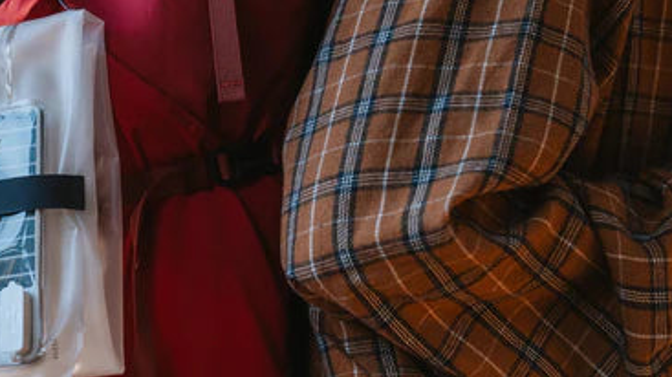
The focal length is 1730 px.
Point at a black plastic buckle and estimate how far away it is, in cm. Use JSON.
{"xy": [242, 165], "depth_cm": 100.2}
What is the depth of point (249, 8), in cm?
97.9
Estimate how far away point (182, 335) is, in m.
0.975
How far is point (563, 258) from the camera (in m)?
0.929
